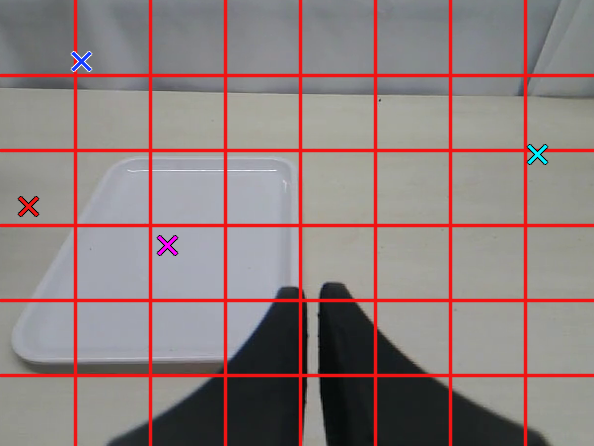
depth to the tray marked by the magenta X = 43.7 centimetres
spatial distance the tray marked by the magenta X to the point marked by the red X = 16.0 centimetres
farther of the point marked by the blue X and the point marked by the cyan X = the point marked by the blue X
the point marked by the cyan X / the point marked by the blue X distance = 64.3 centimetres
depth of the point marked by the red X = 48.2 centimetres
